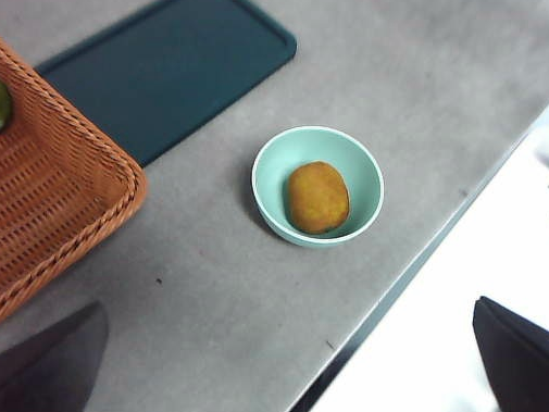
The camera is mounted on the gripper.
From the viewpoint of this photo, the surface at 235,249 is 45.9 centimetres away.
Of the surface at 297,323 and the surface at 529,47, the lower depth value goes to the surface at 297,323.
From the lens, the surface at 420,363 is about 43.0 centimetres away.
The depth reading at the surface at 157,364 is 40.6 centimetres.
